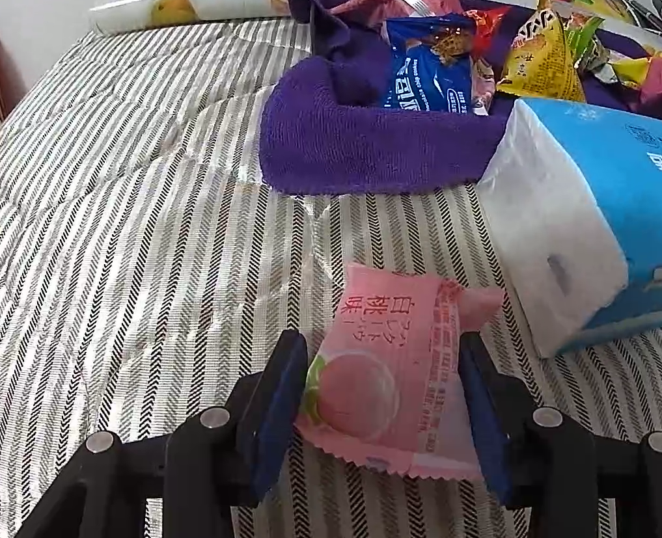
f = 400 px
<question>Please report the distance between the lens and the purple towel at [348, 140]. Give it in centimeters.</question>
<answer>15.2</answer>
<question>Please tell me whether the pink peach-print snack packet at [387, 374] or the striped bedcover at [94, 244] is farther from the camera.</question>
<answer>striped bedcover</answer>
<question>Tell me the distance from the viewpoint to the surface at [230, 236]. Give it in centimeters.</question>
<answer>15.9</answer>
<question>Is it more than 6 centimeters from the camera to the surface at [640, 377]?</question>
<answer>yes</answer>
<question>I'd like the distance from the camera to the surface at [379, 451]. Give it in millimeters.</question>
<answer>102</answer>
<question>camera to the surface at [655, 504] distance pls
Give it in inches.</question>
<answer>1.7</answer>
